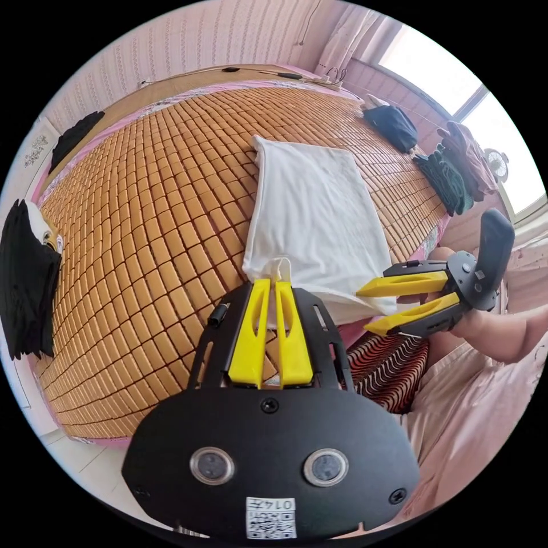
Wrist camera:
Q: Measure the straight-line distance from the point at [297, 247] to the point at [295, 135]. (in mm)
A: 336 mm
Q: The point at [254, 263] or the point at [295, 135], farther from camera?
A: the point at [295, 135]
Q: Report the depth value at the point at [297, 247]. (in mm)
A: 217 mm
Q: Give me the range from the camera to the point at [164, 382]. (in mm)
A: 161 mm
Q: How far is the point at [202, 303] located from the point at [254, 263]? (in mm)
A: 86 mm
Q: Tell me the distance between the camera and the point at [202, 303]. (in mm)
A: 197 mm
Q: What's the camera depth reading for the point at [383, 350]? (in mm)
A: 339 mm
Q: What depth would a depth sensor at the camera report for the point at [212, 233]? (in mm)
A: 218 mm
